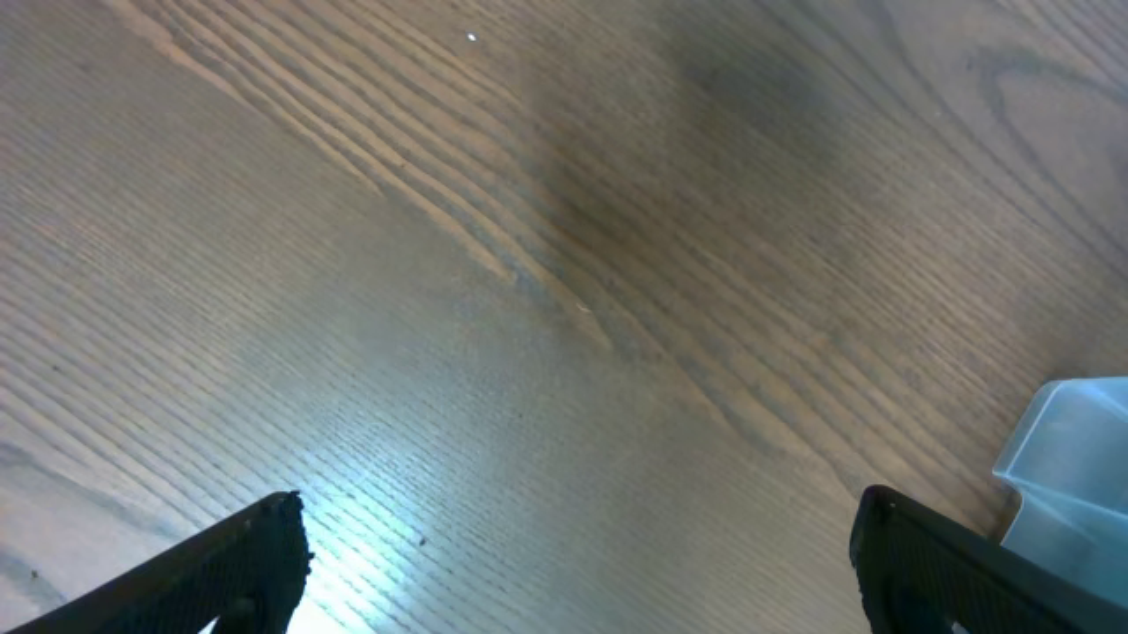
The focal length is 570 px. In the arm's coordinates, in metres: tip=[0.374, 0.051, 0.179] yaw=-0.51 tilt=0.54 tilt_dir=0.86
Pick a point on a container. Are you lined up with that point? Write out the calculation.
Container: pixel (1067, 476)
Going straight down, the gripper lands at: (519, 415)
Offset right in the picture ≈ 0.291 m
Offset up in the picture ≈ -0.031 m
Picture right, in the arm's axes = (cos(yaw), sin(yaw)) = (cos(-0.51), sin(-0.51)) = (0.873, -0.488)
Picture up, in the arm's axes = (-sin(yaw), cos(yaw)) = (0.488, 0.873)
Move = offset right * picture right + offset up * picture up = 0.291 * (0.873, -0.488) + (-0.031) * (0.488, 0.873) = (0.239, -0.169) m
Goal = tip + move = (0.374, 0.051) + (0.239, -0.169) = (0.613, -0.118) m
Length of the move = sqrt(0.239^2 + (-0.169)^2) = 0.293 m
Lined up (within 0.02 m)? 0.293 >= 0.02, so no
